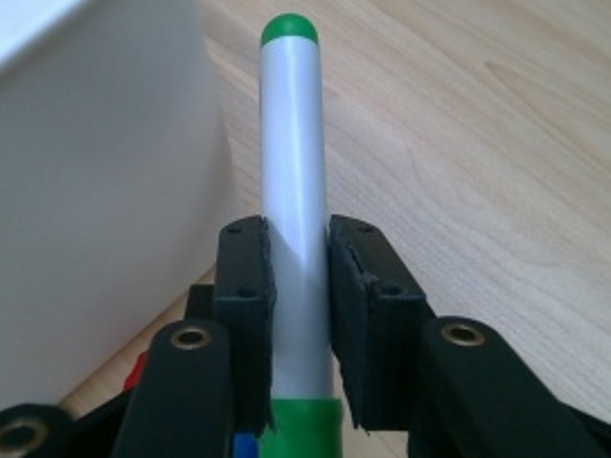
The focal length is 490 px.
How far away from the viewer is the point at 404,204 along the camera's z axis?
0.216m

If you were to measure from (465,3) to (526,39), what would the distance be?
3.6cm

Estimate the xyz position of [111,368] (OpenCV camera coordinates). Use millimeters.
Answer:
(-78, 56, 190)

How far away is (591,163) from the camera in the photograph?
0.223 metres

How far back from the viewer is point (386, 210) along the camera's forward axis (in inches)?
8.47

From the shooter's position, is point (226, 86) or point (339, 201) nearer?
point (339, 201)

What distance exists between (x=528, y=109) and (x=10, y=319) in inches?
8.83

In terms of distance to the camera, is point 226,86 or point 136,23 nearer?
point 136,23

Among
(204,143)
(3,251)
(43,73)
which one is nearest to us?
(43,73)

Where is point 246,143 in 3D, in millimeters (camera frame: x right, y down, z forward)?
(-28, -40, 228)

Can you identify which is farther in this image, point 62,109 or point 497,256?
point 497,256

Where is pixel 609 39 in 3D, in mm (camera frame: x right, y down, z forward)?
(144, -91, 247)

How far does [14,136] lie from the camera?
0.074 m

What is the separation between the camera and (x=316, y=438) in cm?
9.3

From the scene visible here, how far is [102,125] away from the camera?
0.290 feet

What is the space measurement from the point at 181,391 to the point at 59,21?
0.054 meters

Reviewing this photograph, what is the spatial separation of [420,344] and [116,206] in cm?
7.5

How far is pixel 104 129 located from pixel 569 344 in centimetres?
18.3

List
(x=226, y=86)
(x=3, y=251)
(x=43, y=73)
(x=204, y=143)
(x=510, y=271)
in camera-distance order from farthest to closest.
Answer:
(x=226, y=86) → (x=510, y=271) → (x=204, y=143) → (x=3, y=251) → (x=43, y=73)

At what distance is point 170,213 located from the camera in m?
0.136

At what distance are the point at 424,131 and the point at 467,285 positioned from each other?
0.072 meters

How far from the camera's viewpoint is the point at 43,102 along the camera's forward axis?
0.074m

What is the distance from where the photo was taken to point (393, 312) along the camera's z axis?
7.8 centimetres
